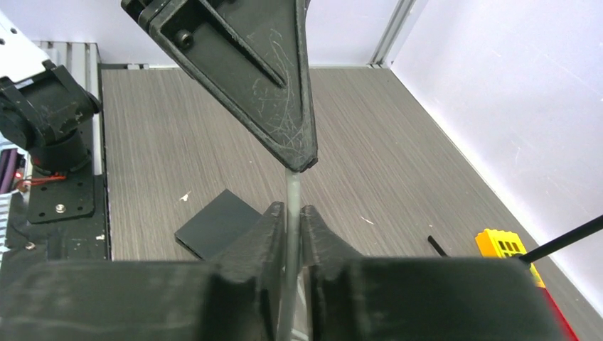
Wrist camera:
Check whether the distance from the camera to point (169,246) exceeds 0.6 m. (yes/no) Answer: no
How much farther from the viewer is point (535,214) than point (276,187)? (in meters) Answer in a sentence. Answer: The front-to-back separation from point (276,187) back to point (535,214) is 0.097 m.
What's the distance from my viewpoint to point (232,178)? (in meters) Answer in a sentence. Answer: The camera is separated from point (232,178) by 0.498 m.
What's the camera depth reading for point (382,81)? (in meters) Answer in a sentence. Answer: Point (382,81) appears at a camera distance of 0.815 m.
